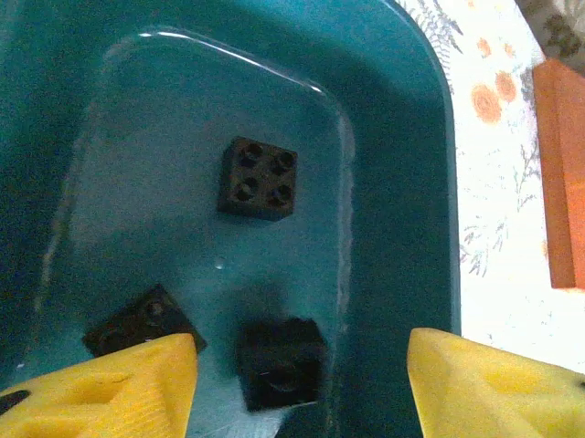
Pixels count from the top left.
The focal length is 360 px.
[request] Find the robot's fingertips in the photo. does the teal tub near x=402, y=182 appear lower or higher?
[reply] higher
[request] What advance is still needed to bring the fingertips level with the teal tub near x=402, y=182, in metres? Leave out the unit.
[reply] 0.095
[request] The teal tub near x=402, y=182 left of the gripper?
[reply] no
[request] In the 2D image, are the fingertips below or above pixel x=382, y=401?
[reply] above
